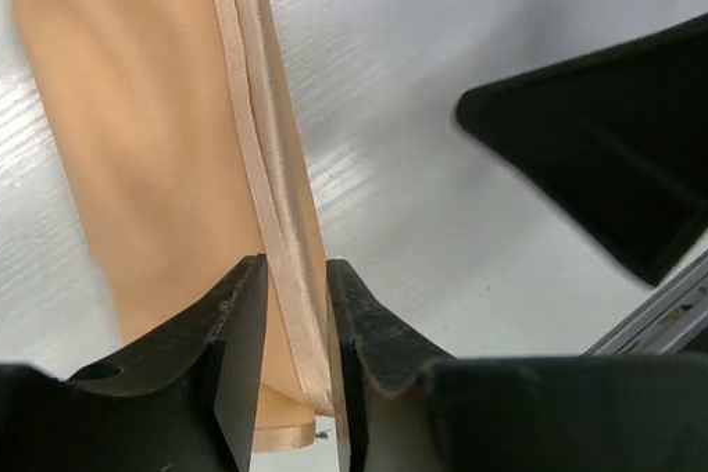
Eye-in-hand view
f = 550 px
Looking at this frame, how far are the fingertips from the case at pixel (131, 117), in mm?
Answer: 97 millimetres
